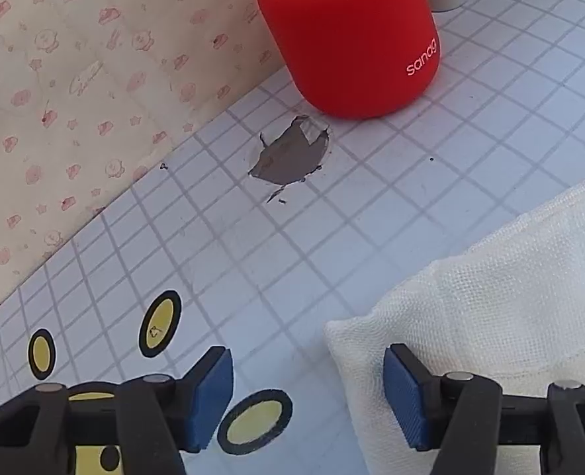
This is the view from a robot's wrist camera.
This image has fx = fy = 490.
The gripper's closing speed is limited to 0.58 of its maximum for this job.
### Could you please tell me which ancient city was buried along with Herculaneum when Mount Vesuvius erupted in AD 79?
Pompeii

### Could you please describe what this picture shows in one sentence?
A gripper's blue-tipped fingers are near a white cloth on a pale surface with a grid pattern, with a red container standing behind a torn patch.

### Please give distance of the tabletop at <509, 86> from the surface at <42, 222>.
27.1 cm

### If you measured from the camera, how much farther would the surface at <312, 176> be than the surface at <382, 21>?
4.1 cm

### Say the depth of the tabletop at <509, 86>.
21.8 cm

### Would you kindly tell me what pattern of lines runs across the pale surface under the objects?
A grid of crossing lines

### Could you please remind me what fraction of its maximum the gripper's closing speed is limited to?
0.58 of its maximum

